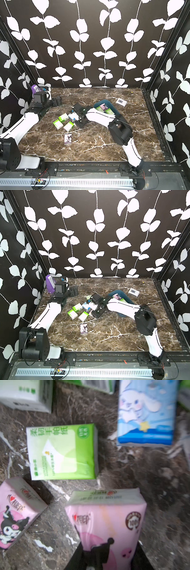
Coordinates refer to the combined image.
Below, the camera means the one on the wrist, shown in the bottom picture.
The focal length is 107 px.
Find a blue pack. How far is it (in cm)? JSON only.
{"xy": [146, 412], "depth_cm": 9.7}
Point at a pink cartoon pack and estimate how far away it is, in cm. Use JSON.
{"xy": [6, 513], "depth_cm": 12.4}
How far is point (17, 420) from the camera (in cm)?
14.0
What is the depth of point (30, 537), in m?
0.16
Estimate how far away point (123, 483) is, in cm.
13.4
